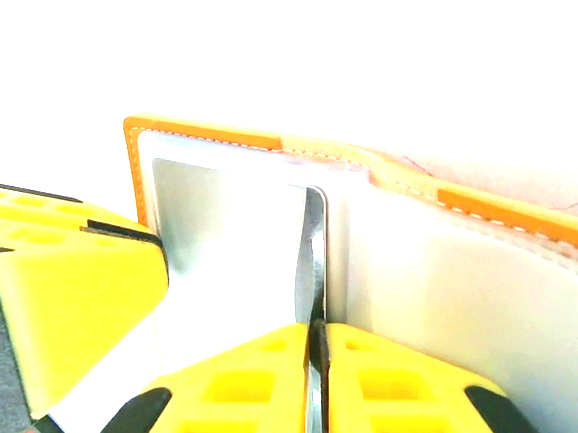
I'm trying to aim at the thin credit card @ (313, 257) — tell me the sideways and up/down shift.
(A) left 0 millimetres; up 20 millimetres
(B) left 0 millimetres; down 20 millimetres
A

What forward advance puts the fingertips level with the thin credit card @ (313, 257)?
5 millimetres

